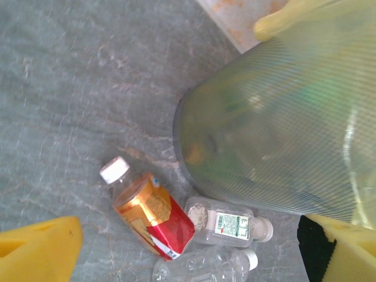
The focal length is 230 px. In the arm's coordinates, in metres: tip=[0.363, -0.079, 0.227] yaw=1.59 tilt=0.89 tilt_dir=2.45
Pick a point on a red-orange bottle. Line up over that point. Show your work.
Red-orange bottle: at (150, 214)
Going straight down, the gripper lands at: (71, 200)
Gap right in the picture ≈ 0.068 m
Gap up in the picture ≈ -0.015 m
Picture right, in the arm's axes = (cos(yaw), sin(yaw)) = (cos(1.59), sin(1.59)) = (-0.019, 1.000)
Picture up, in the arm's axes = (-sin(yaw), cos(yaw)) = (-1.000, -0.019)
Move = gap right × picture right + gap up × picture up = 0.068 × (-0.019, 1.000) + (-0.015) × (-1.000, -0.019) = (0.014, 0.068) m
Goal = tip + move = (0.363, -0.079) + (0.014, 0.068) = (0.377, -0.011) m
Length of the move = √(0.014² + 0.068²) = 0.069 m
Lined up already (within 0.02 m)? 0.069 ≥ 0.02, so no
